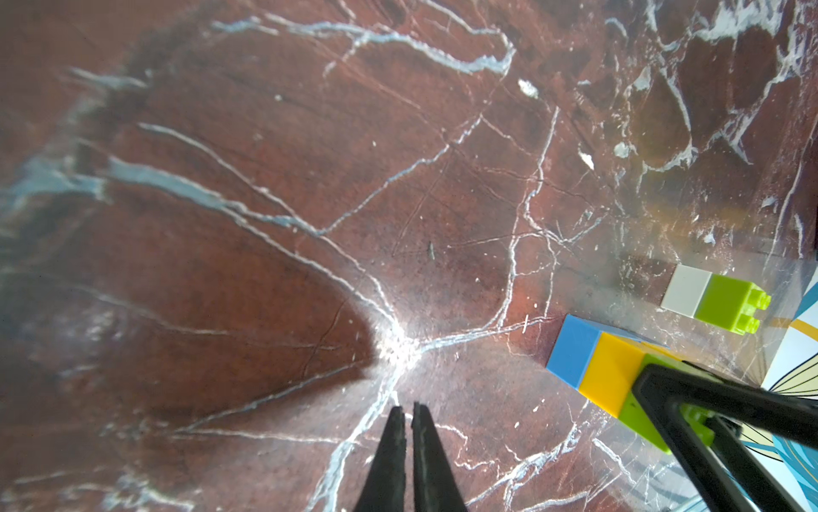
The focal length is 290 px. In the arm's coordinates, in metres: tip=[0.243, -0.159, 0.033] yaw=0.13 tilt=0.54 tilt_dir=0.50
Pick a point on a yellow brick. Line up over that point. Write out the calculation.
Yellow brick: at (612, 372)
Going straight down, the gripper lands at: (383, 380)
Error right in the image ≈ 0.111 m
Error up in the image ≈ -0.017 m, after correcting for the viewing angle (in raw pixels, the point is above the landing spot)
Image right, in the arm's axes = (cos(yaw), sin(yaw)) = (cos(0.13), sin(0.13)) = (0.992, 0.130)
Image up, in the arm's axes = (-sin(yaw), cos(yaw)) = (-0.130, 0.992)
Move = error right × image right + error up × image up = 0.111 × (0.992, 0.130) + (-0.017) × (-0.130, 0.992) = (0.112, -0.002) m
Goal = tip + move = (0.243, -0.159) + (0.112, -0.002) = (0.355, -0.161) m
Distance to move = √(0.112² + (-0.002)²) = 0.112 m
Lined up to begin with (within 0.02 m)? 0.112 ≥ 0.02, so no
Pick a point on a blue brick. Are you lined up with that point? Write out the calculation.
Blue brick: at (577, 338)
Going straight down, the gripper lands at: (383, 380)
Error right in the image ≈ 0.108 m
Error up in the image ≈ -0.008 m, after correcting for the viewing angle (in raw pixels, the point is above the landing spot)
Image right, in the arm's axes = (cos(yaw), sin(yaw)) = (cos(0.13), sin(0.13)) = (0.992, 0.130)
Image up, in the arm's axes = (-sin(yaw), cos(yaw)) = (-0.130, 0.992)
Move = error right × image right + error up × image up = 0.108 × (0.992, 0.130) + (-0.008) × (-0.130, 0.992) = (0.108, 0.006) m
Goal = tip + move = (0.243, -0.159) + (0.108, 0.006) = (0.351, -0.153) m
Distance to move = √(0.108² + 0.006²) = 0.108 m
Lined up (within 0.02 m)? 0.108 ≥ 0.02, so no
